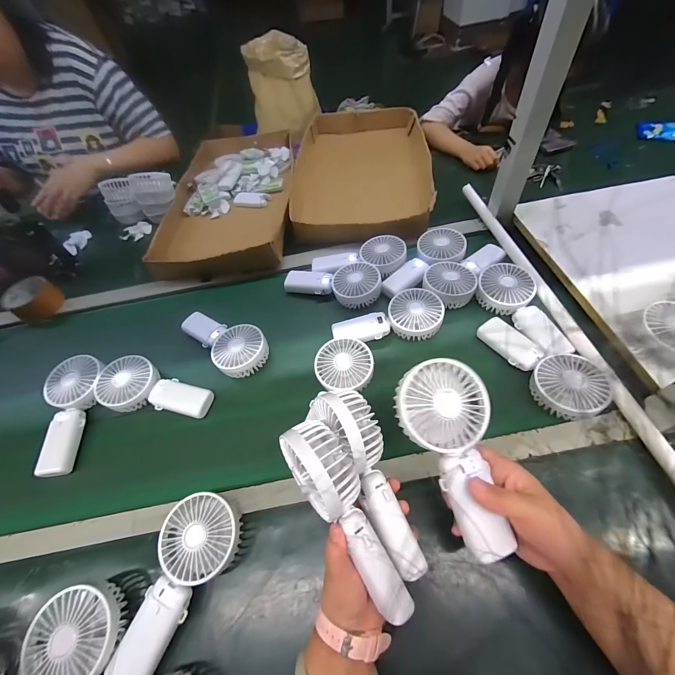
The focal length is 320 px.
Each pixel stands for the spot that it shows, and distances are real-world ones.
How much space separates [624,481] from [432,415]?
0.935ft

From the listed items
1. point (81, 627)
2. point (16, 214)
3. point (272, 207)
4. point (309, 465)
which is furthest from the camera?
point (16, 214)

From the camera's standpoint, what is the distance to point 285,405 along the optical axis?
523 millimetres

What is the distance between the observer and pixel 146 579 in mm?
385

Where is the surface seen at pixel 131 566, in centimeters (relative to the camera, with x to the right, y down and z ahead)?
(-24.8, 27.6, 38.4)

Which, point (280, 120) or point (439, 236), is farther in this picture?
point (280, 120)

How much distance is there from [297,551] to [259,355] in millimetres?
272

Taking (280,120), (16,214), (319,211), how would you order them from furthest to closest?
1. (280,120)
2. (16,214)
3. (319,211)

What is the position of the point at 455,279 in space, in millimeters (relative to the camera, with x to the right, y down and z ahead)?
(200, -98, 539)

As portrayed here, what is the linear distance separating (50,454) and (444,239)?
718 millimetres

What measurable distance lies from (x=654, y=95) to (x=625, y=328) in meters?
0.83

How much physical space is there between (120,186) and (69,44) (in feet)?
1.19

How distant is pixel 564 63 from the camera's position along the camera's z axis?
17.12 inches

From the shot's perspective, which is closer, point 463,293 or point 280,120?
point 463,293

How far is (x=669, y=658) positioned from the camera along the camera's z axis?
0.26 meters

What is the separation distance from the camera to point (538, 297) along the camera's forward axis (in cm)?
51.5

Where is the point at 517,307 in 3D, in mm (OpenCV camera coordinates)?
(288, -48, 510)

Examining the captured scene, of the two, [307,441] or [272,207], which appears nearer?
[307,441]

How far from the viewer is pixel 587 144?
0.76 m

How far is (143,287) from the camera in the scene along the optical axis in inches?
26.51

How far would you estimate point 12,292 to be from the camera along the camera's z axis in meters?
0.64

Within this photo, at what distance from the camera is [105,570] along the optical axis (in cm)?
37.5

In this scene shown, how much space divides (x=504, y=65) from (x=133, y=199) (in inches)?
35.78
